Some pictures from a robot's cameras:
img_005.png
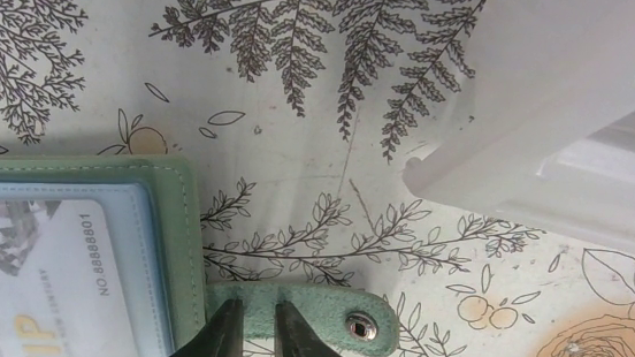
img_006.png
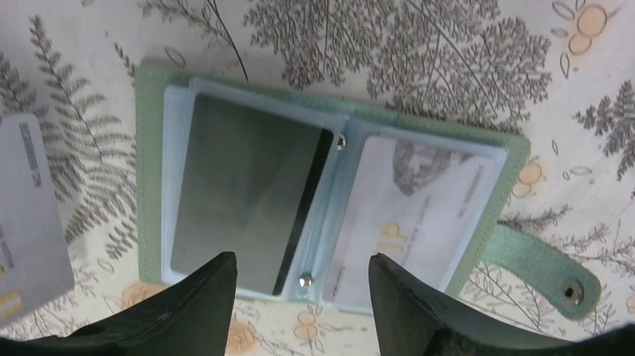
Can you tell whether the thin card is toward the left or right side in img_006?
Right.

